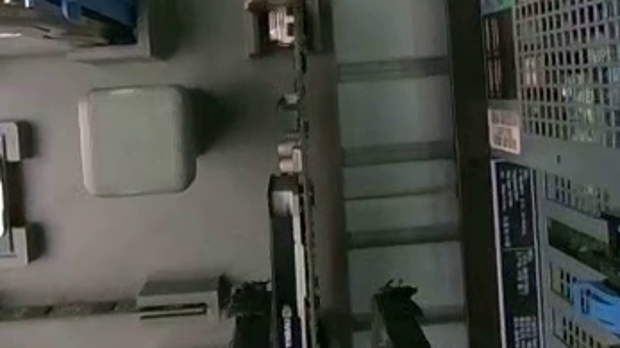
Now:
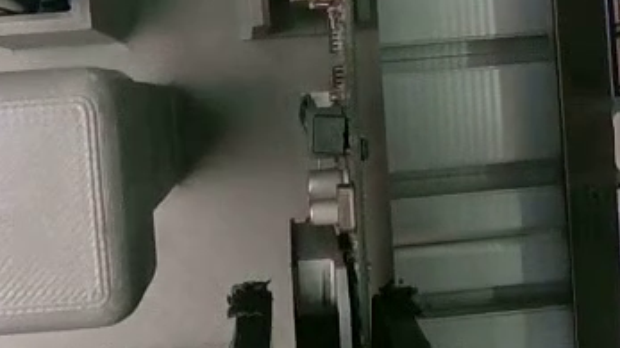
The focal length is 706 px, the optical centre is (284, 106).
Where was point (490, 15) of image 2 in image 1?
[411, 43]
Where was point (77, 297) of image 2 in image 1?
[167, 176]
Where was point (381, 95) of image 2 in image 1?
[336, 96]
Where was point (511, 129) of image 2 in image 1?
[424, 120]
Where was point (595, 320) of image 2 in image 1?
[477, 247]
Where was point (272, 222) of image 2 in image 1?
[263, 180]
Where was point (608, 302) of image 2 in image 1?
[485, 235]
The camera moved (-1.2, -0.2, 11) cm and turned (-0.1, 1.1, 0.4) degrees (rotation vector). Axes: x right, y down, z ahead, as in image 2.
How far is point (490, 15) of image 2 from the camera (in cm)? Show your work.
Same point in image 1: (411, 43)
Lens distortion: small
With the camera's turn undone = (411, 43) rotated by (0.1, -1.1, -0.4) degrees = (397, 41)
Shift in x = 397 - 490 = -93 px
Pixels from centre = 397 - 284 = 113 px
Depth = (focal length · move right - pixels from centre · move ahead) / shift = (706 · (-1.2) - 113 · 11) / (-93) = (-847.2 - 1243) / (-93) = -2090.2 / (-93) = 22.5 cm
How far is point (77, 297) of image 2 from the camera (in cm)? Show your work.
Same point in image 1: (167, 176)
Lens distortion: small
With the camera's turn undone = (167, 176) rotated by (0.1, -1.1, -0.4) degrees = (154, 176)
Shift in y = 176 - 297 = -121 px
Pixels from centre = 176 - 106 = 70 px
Depth = (focal length · move down - pixels from centre · move ahead) / shift = (706 · (-0.2) - 70 · 11) / (-121) = (-141.2 - 770) / (-121) = -911.2 / (-121) = 7.5 cm
